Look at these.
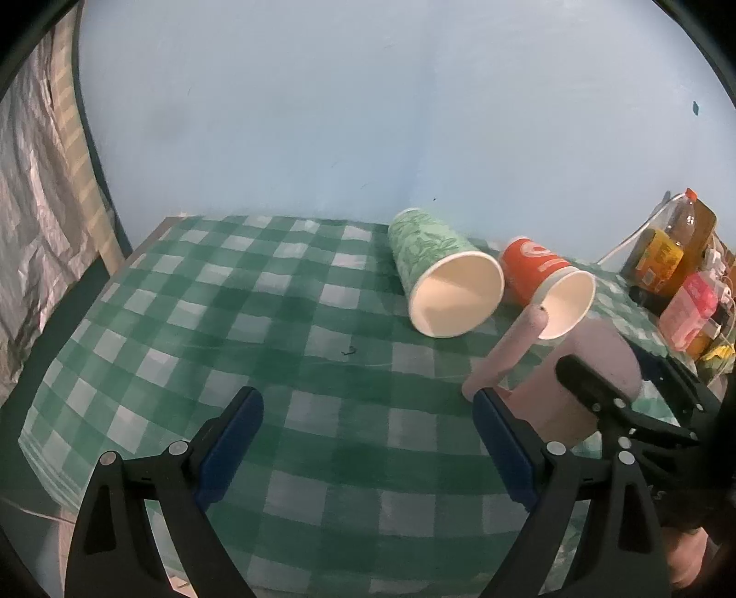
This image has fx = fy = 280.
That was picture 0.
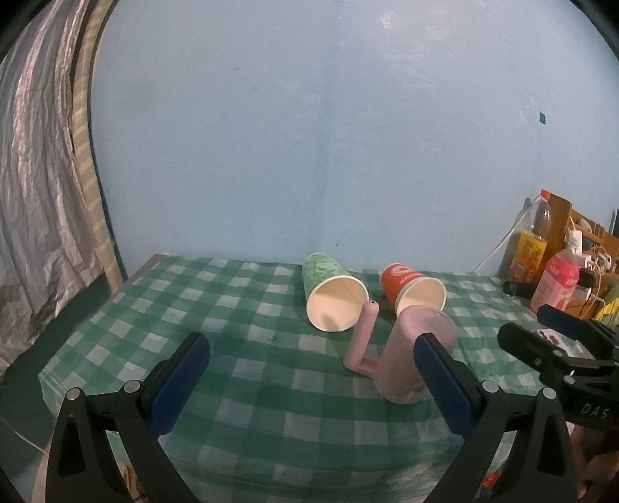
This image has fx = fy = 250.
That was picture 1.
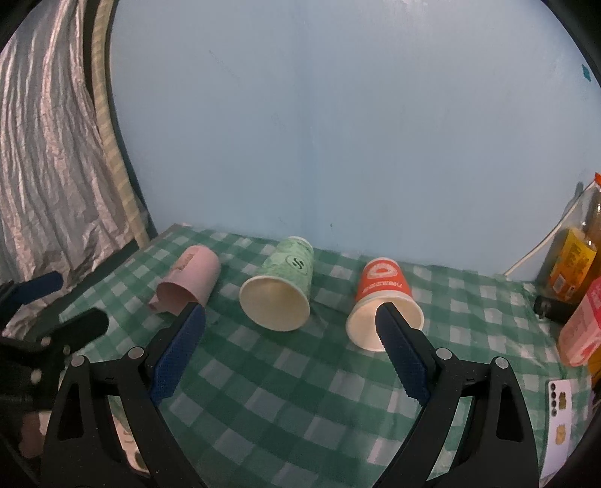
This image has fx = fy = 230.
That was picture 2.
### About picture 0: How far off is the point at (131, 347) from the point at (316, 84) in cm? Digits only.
33.9

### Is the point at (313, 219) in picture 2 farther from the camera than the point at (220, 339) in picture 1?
yes

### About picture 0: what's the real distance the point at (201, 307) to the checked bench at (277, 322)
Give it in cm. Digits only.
7.9

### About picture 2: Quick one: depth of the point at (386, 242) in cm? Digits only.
38.4

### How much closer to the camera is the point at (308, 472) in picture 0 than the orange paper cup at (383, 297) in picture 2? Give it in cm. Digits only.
6.5

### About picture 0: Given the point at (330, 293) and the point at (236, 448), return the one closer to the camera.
point at (236, 448)

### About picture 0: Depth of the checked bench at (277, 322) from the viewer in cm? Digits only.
23.4

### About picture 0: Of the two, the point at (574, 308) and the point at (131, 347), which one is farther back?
point at (574, 308)

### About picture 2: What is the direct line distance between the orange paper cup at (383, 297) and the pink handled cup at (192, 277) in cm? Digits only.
23.2

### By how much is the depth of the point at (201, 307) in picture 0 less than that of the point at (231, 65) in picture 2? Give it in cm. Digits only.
7.3

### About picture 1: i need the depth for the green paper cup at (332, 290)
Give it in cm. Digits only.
36.0

